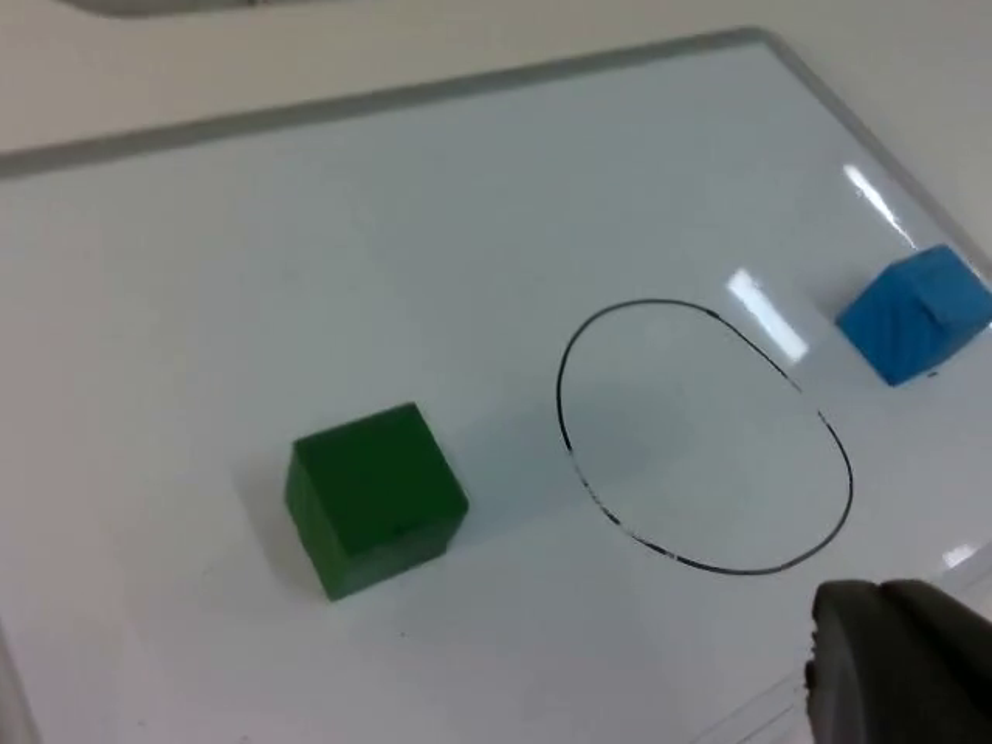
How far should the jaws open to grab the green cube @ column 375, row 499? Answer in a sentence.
To fit around the green cube @ column 375, row 499, the fingers should spread 6.5 cm.
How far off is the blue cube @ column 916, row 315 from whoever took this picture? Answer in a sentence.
The distance between the lens and the blue cube @ column 916, row 315 is 48.5 cm.
